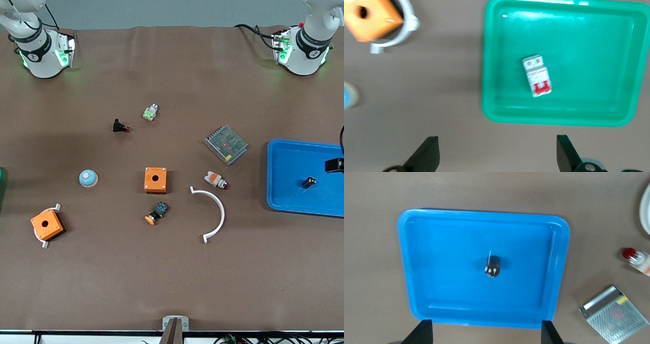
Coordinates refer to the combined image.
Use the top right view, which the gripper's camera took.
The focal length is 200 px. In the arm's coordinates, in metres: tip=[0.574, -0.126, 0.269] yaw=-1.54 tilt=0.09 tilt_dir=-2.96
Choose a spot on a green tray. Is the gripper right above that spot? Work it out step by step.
Green tray: at (639, 70)
Going straight down, the gripper lands at: (502, 68)
Offset right in the image ≈ 0.281 m
Offset up in the image ≈ -0.004 m
Image right, in the arm's axes = (cos(yaw), sin(yaw)) = (cos(-1.54), sin(-1.54)) = (0.031, -1.000)
Image up, in the arm's axes = (-sin(yaw), cos(yaw)) = (1.000, 0.031)
Move = offset right × image right + offset up × image up = 0.281 × (0.031, -1.000) + (-0.004) × (1.000, 0.031) = (0.005, -0.281) m
Target = tip + move = (0.574, -0.126) + (0.005, -0.281) = (0.579, -0.407) m
Length of the move = √(0.005² + (-0.281)²) = 0.281 m
Lined up (within 0.02 m)? 0.281 ≥ 0.02, so no
